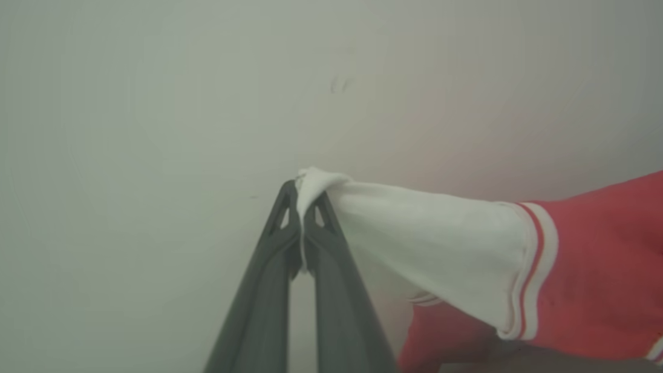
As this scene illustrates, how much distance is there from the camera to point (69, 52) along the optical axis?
0.724 ft

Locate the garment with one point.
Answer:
(608, 273)

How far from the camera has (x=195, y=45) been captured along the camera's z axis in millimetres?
234

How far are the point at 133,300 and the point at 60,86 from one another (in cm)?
24.0

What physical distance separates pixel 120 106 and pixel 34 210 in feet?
0.49

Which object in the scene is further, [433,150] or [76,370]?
[76,370]

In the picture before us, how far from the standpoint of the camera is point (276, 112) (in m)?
0.27

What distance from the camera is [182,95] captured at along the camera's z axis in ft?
0.82

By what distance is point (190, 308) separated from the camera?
13.67 inches

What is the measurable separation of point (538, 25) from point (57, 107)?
444 millimetres

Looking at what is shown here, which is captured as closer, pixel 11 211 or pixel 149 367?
pixel 11 211

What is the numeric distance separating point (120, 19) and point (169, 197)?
16.1cm

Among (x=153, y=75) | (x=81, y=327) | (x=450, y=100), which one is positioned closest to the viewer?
(x=153, y=75)

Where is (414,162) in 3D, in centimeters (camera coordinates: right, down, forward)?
(8.5, -2.5, 30.8)

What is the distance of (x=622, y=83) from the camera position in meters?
0.31

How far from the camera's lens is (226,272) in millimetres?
332

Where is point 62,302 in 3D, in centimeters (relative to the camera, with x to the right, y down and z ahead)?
(-31.0, 13.5, 32.1)

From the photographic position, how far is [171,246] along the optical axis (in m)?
0.31
